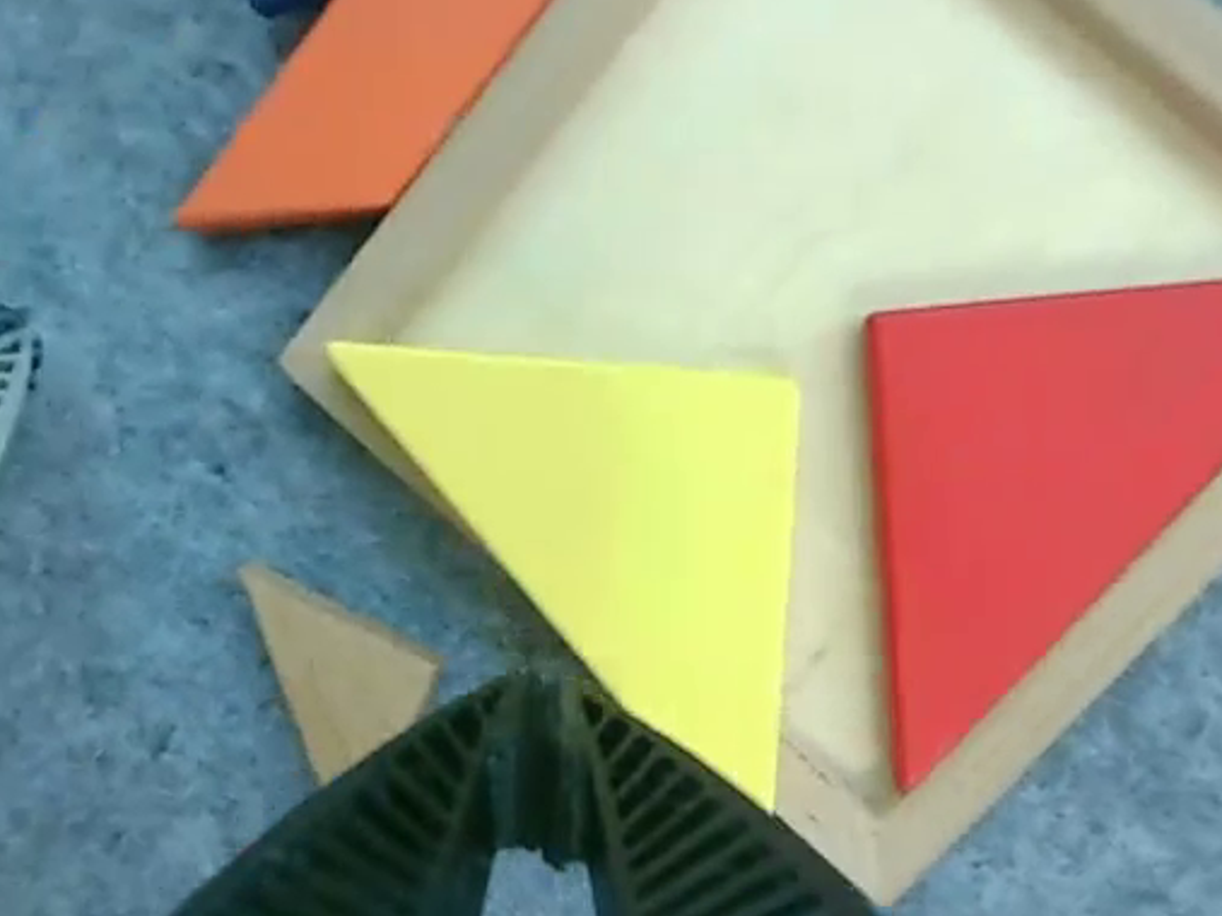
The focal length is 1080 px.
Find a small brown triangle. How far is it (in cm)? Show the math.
Location: (355, 683)
Endpoints: (280, 676), (394, 632)
Span in pixels = sqrt((394 - 280)**2 + (676 - 632)**2) = 122 px
Actual span ~ 1.9 cm
Distance from the camera = focal length * actual span / span in pixels = 1080 * 1.9 / 122 = 16.8 cm
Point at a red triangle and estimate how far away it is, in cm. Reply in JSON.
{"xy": [1052, 427], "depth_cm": 14.8}
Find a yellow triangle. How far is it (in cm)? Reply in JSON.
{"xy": [623, 488], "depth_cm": 15.4}
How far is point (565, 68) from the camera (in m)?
0.15
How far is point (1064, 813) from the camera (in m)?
0.16
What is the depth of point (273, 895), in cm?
8.7
